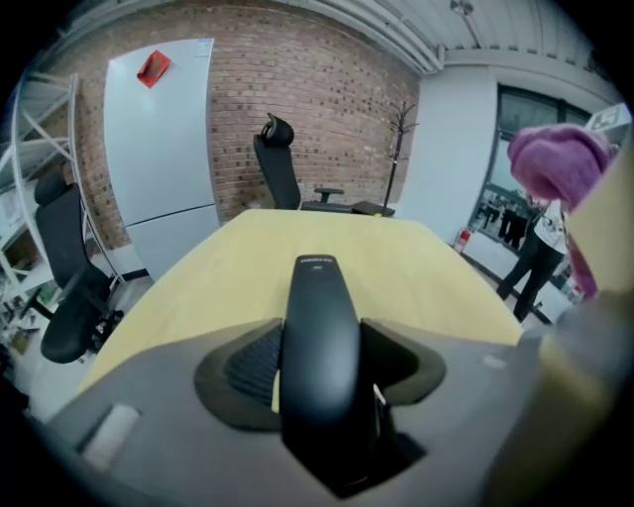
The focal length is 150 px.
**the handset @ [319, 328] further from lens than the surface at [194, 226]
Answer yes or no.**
no

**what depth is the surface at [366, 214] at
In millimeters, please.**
1238

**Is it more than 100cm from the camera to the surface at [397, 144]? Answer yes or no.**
yes

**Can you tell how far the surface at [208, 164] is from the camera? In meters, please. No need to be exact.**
0.52

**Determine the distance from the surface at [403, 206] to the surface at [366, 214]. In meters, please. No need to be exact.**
1.52

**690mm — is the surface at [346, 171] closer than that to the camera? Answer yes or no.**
no

